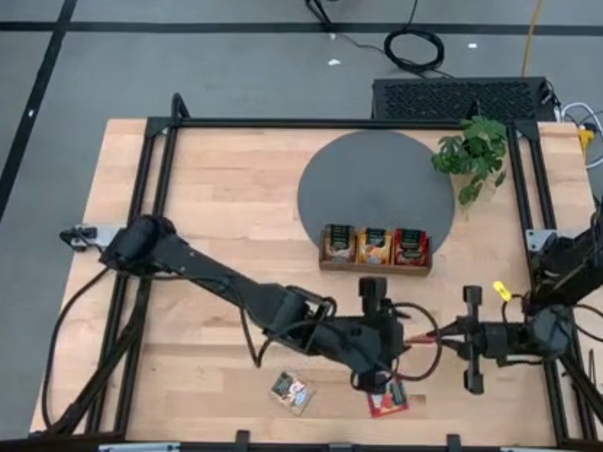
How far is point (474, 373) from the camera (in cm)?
78.2
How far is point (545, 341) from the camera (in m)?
0.724
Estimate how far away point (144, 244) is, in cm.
68.8
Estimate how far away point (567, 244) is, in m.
0.881
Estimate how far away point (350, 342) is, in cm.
60.1
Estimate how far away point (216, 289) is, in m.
0.639
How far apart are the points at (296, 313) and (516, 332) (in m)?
0.394
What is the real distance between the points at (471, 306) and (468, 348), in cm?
7.4
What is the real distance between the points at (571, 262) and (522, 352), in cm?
21.3
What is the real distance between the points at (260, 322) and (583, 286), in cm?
50.4
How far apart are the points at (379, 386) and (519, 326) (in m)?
0.276
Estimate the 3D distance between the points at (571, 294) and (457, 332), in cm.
19.5
